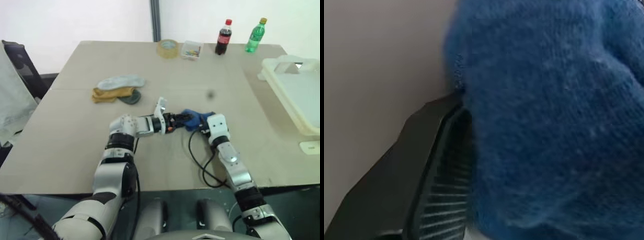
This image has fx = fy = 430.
The estimated depth of the sock seen at (565, 125) from the camera is 8 cm.
Pixel (405, 206) and the sock seen at (565, 125) are 3 cm apart.
A string stretched from pixel (326, 155) to pixel (583, 218) would measure 5 cm.
